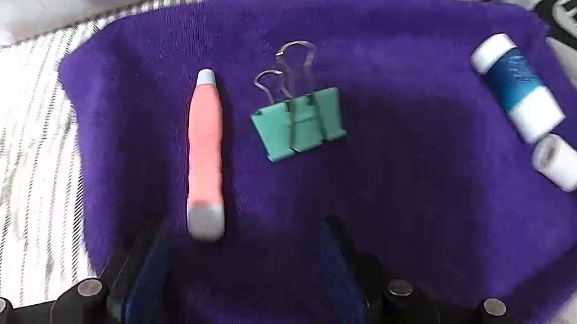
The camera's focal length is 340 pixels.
<question>To grasp the pink pen, what opening width is needed? Give it in centimeters.</question>
<answer>1.5</answer>
<question>how far is the purple towel at (387, 96) from the pink pen at (206, 151) in real life
Give it in centimeters.</question>
<answer>11.2</answer>
<question>Give the depth of the purple towel relative to the camera. Give it in centimeters.</question>
<answer>18.7</answer>
<question>Please report the distance between the lens and the pink pen. Give it in centimeters.</question>
<answer>15.3</answer>
